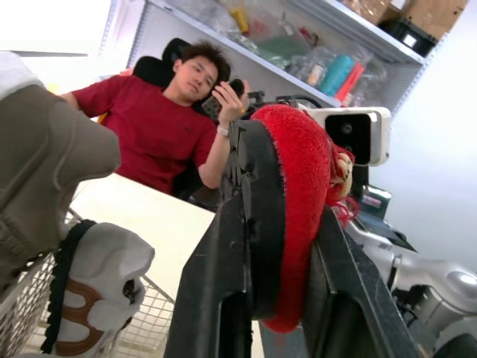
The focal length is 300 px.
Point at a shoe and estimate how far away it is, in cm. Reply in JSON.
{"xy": [98, 291], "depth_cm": 20.7}
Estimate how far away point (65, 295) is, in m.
0.209
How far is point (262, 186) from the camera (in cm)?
6.9
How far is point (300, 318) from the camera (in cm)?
7.2
